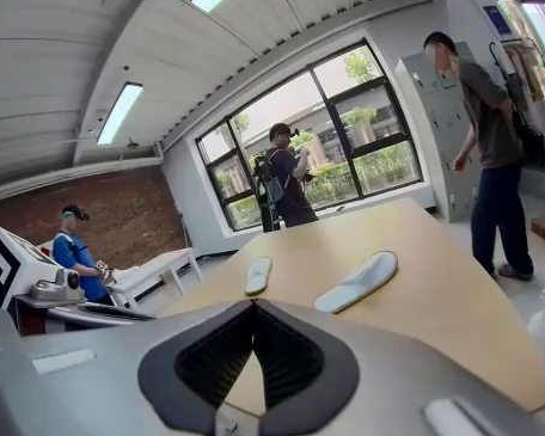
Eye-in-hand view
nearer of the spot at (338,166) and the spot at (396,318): the spot at (396,318)
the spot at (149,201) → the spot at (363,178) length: 3.94 m
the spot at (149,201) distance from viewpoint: 3.22 m
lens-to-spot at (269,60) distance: 1.97 m
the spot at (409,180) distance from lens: 2.24 m
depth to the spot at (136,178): 3.03 m
